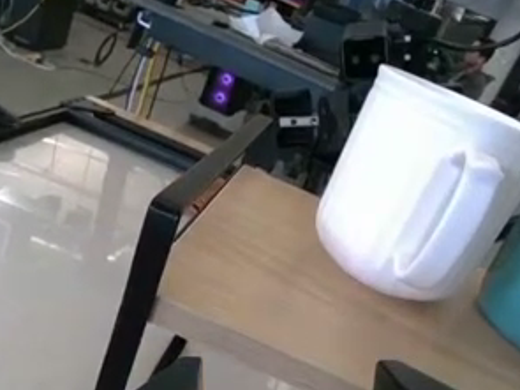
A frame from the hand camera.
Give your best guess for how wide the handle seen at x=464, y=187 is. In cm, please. Around 2.9 centimetres across.
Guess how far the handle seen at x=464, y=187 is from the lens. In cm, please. About 22.5 centimetres from the camera.
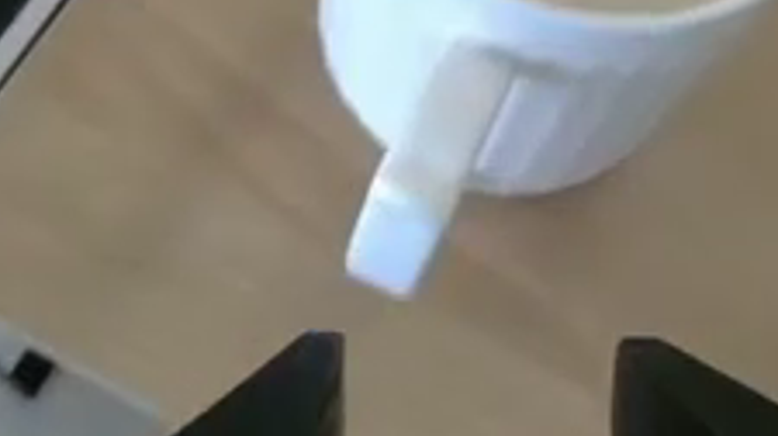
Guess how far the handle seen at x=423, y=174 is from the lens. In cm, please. About 17.0 centimetres from the camera.
